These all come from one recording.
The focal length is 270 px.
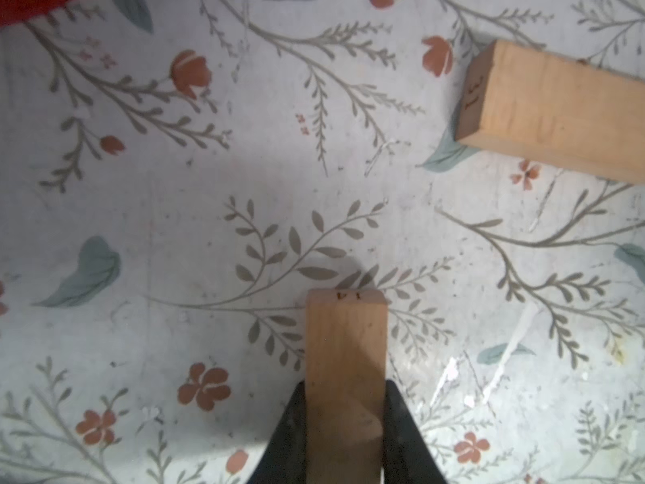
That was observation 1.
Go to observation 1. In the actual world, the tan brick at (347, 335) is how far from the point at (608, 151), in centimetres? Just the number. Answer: 9.9
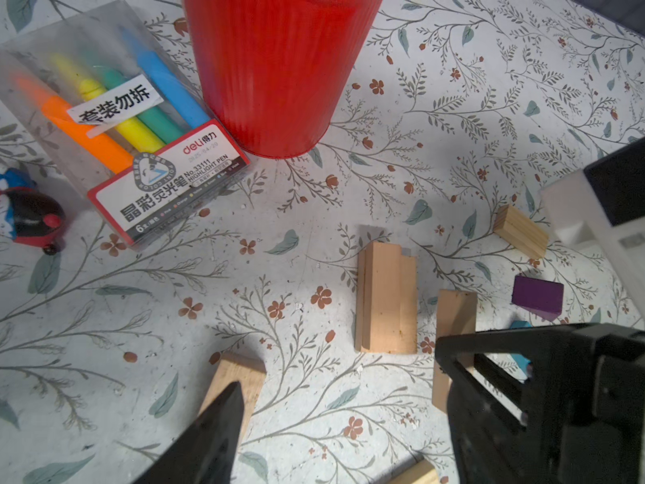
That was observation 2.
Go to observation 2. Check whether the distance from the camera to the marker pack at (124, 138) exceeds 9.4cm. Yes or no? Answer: yes
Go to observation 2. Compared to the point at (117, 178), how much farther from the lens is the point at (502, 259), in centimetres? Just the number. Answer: 8.8
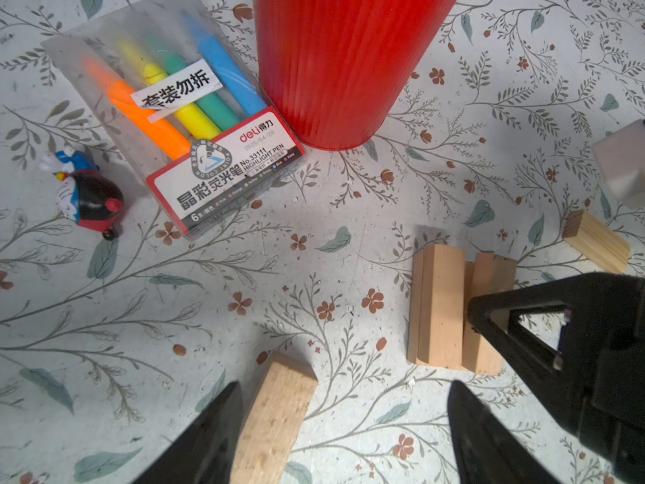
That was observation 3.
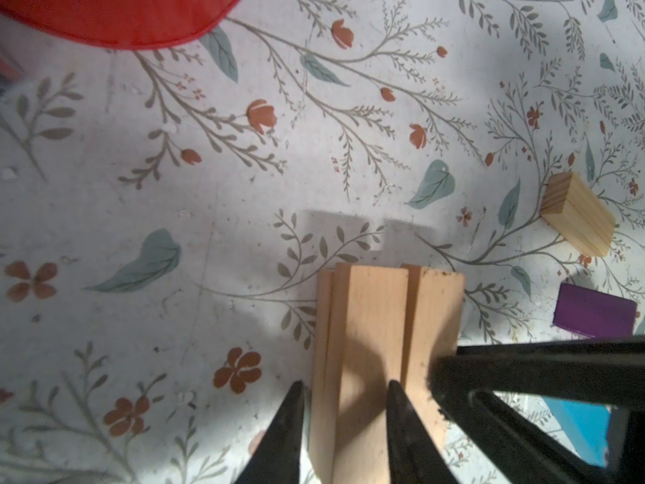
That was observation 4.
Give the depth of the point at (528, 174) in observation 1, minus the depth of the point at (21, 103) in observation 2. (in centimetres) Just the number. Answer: -8.7
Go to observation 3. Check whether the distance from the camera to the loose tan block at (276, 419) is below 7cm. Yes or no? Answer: no
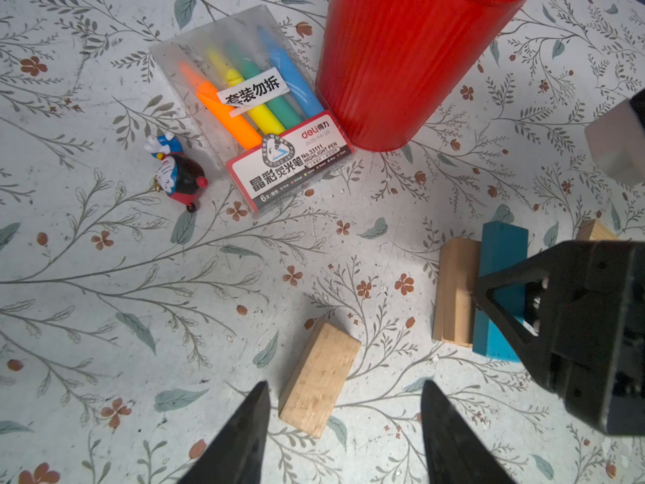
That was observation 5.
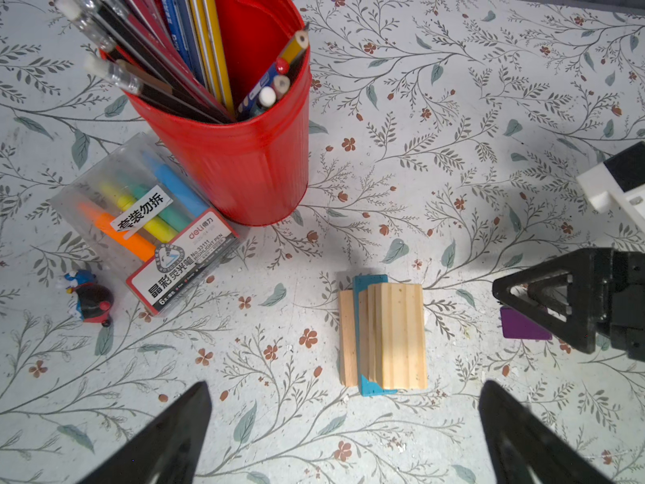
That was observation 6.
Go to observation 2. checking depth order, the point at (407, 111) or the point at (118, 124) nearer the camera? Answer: point at (118, 124)
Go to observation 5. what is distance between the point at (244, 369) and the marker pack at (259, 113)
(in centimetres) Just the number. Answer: 17.7
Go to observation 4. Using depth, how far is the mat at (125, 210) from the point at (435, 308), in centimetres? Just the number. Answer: 11.6
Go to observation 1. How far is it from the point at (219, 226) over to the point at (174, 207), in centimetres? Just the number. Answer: 1.4
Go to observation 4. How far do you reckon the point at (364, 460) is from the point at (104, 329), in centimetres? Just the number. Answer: 9.8
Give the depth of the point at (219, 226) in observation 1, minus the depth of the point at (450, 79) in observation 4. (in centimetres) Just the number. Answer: -5.3
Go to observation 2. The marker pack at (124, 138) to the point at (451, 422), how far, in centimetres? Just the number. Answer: 23.6
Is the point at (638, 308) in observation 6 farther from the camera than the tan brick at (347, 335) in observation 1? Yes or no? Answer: yes
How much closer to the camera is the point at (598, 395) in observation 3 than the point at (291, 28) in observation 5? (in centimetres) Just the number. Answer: 15.2
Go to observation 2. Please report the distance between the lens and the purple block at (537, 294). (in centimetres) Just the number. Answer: 25.7
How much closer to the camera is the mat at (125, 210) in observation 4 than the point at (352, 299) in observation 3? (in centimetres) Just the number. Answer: 10.1
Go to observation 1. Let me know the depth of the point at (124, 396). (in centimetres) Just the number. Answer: 9.6
